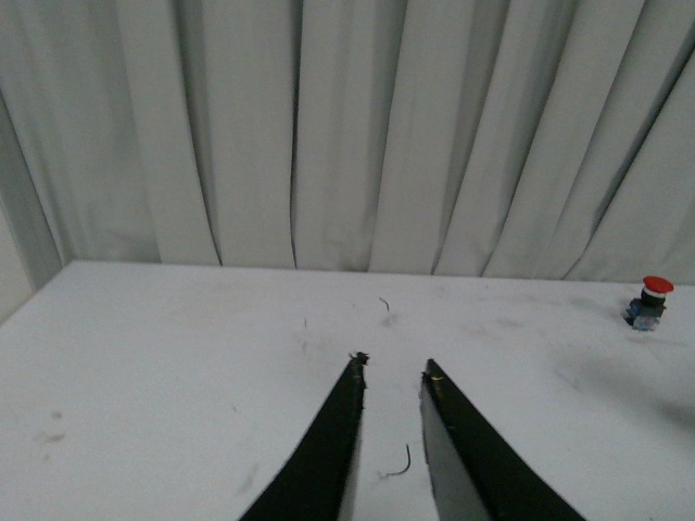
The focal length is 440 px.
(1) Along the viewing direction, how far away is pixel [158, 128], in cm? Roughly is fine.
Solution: 56
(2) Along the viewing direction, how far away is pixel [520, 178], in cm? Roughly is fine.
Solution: 61
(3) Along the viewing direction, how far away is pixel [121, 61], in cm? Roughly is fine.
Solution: 53
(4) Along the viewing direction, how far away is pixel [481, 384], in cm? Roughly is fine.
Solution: 52
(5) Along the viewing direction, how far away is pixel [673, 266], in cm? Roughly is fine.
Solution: 72
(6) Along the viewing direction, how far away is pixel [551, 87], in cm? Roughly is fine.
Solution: 57
